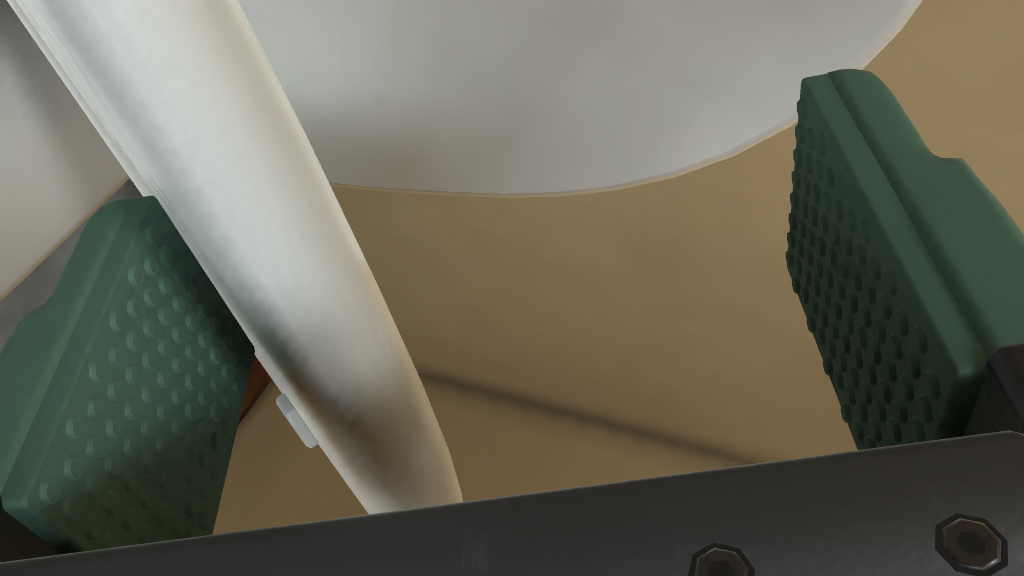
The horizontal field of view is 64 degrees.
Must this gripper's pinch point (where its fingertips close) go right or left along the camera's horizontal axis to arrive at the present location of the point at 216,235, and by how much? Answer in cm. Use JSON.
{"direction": "left", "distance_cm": 3.1}

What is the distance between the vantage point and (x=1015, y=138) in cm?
57.6

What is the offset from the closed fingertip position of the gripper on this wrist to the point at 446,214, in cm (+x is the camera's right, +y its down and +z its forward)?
(-7.0, -7.4, 78.7)

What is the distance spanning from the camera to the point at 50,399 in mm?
96

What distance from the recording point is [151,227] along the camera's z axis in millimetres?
119

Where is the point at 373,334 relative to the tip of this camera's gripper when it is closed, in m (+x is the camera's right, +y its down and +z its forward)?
(-0.016, 0.016, -0.017)

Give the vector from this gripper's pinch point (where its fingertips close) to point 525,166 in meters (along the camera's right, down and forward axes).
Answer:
(0.011, -0.058, 0.320)

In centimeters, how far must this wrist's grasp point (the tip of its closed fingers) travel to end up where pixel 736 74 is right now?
27.5

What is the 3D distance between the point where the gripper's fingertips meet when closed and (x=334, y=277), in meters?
0.034

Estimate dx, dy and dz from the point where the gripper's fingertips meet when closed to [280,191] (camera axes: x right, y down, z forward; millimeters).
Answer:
(-23, -2, -37)

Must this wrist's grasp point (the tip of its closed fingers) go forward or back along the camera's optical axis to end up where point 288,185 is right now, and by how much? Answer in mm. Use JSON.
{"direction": "back", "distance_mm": 37}

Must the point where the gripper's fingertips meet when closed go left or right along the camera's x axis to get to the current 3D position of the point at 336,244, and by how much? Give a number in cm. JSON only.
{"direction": "left", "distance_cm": 1.9}

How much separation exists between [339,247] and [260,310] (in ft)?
0.043

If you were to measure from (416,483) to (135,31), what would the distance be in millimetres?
87

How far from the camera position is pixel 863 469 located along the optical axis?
2.52 inches

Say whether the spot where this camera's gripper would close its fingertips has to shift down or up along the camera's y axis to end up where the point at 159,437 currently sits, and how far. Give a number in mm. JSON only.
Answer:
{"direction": "down", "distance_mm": 30}

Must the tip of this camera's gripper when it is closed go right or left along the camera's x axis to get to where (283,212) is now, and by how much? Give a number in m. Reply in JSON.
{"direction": "left", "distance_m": 0.023}

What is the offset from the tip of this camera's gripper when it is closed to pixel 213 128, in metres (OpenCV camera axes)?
(-0.028, -0.008, -0.045)

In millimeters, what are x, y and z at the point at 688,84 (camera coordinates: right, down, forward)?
(83, -95, 381)
